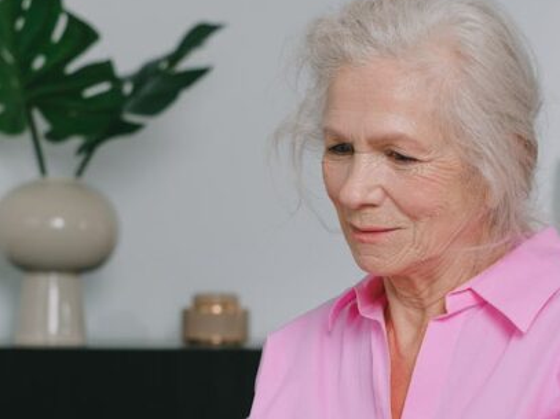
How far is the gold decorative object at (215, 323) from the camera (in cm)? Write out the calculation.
Edges: (181, 319), (249, 319)
Physical size ≈ 15.3 cm
Size in the image = 249 − 181 = 68 px
Focal length ≈ 1600 px
Distance = focal length × physical size / size in the image = 1600 × 15.3 / 68 = 360.0 cm
